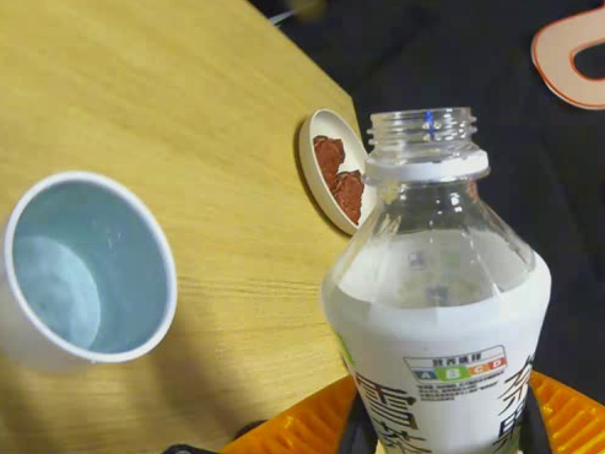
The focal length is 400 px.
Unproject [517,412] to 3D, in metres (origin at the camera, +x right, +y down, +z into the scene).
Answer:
(0.057, 0.065, 0.095)

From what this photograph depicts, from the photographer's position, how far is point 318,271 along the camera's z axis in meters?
0.423

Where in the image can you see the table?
(73,48)

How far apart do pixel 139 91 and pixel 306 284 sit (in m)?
0.275

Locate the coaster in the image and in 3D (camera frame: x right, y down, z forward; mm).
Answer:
(336, 169), at (45, -89, 546)

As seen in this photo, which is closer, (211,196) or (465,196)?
(465,196)

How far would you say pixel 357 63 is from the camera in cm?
78.2

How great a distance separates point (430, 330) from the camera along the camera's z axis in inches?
3.05

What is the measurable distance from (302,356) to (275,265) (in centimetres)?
10.0

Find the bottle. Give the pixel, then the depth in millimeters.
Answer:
(437, 329), 77 millimeters

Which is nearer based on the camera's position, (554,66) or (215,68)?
(215,68)

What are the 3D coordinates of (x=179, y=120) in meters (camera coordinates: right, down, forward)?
(-0.132, -0.116, 0.385)

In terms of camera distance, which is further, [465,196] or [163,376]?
[163,376]

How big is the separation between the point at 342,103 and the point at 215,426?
0.636 metres

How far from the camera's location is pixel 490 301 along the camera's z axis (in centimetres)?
7.6

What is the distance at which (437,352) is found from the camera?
0.079 m

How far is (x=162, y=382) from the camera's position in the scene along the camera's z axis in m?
0.240

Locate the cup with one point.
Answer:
(77, 268)

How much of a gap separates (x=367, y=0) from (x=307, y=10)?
0.151m

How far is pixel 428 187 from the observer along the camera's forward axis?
3.46 inches

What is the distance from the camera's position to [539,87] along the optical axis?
54.6 cm
